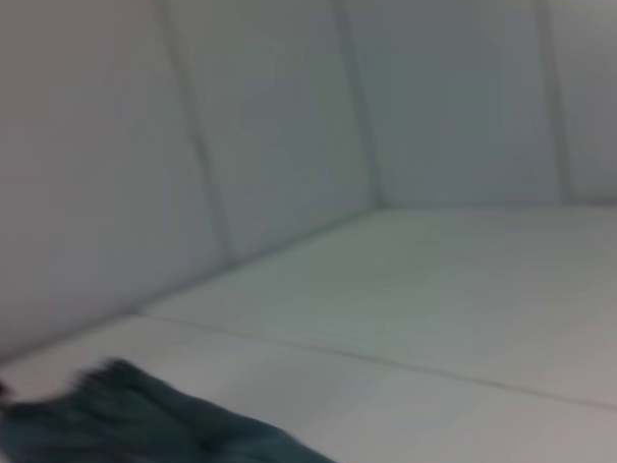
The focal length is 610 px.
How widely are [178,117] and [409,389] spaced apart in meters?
0.593

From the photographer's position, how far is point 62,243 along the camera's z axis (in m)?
0.798

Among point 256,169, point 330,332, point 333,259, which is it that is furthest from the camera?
point 256,169

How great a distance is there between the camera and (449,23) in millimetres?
951

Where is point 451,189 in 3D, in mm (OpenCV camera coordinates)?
(238, -70, 1025)

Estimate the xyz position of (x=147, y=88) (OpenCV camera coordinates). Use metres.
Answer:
(-0.224, -0.199, 0.863)

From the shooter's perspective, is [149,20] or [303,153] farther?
[303,153]

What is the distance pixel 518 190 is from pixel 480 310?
440mm

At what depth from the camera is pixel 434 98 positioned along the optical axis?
3.282ft

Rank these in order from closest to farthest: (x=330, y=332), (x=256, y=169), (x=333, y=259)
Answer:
(x=330, y=332)
(x=333, y=259)
(x=256, y=169)

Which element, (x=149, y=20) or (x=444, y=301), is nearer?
(x=444, y=301)

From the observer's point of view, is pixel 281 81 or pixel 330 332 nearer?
pixel 330 332

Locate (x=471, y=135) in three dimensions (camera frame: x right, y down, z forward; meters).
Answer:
(0.258, -0.151, 0.973)

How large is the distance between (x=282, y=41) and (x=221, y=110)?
17.3cm

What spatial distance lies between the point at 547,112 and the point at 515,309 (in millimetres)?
437

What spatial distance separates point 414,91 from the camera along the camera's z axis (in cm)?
102.0

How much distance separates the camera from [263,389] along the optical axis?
0.490 m

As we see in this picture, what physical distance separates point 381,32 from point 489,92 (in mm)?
216

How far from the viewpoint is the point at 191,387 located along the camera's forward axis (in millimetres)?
520

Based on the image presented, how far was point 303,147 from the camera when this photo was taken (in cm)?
105.6

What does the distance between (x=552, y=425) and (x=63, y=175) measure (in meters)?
0.649

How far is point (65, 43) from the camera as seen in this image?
0.782 metres

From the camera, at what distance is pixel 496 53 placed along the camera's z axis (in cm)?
91.6
